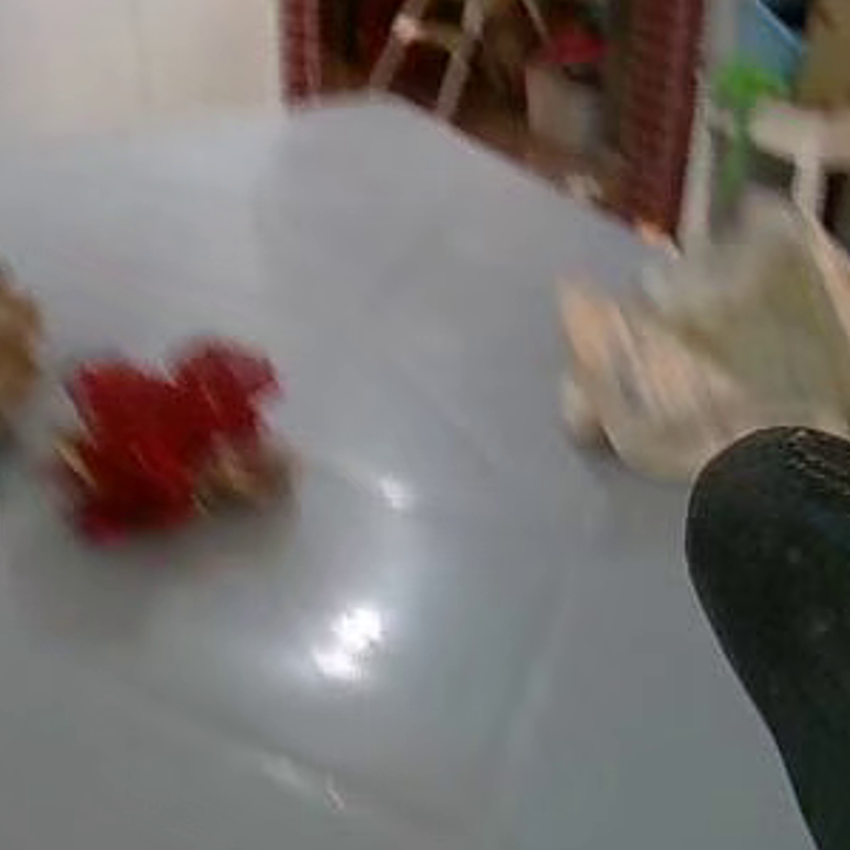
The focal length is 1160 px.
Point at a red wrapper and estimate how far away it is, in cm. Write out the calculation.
Position in the image: (166, 433)
Opposite edges: (55, 460), (265, 422)
Apparent span = √((265 - 55)² + (460 - 422)²) = 213 px
Real span ≈ 6.6 cm
Depth = focal length · real span / apparent span = 1160 · 6.6 / 213 = 35.9 cm
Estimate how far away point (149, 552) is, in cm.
33.1
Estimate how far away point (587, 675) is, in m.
0.275
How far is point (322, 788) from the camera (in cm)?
24.5
